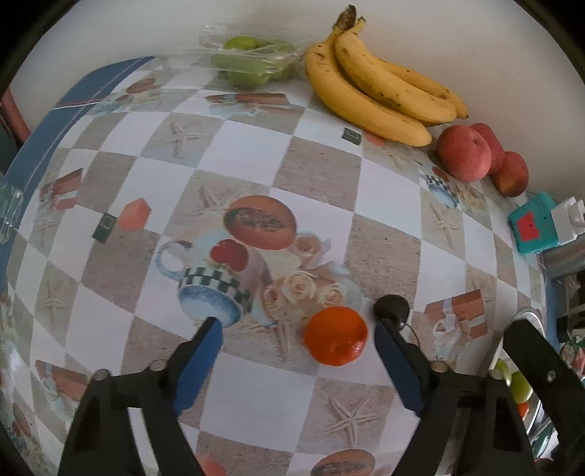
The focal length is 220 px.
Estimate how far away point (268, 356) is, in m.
0.133
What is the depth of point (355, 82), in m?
0.176
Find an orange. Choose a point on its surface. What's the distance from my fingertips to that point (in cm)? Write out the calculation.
Where the fingertips would meet: at (296, 316), depth ≈ 13.1 cm
Orange: at (336, 334), depth ≈ 11.6 cm
Forward = object depth - fingertip depth = 11.6 - 13.1 = -1.5 cm
Right of the fingertips ≈ 2.2 cm
Down from the fingertips ≈ 0.7 cm
Distance = √(forward² + right² + down²) = √((-1.5)² + 2.2² + 0.7²) = 2.8 cm
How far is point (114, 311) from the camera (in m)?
0.120
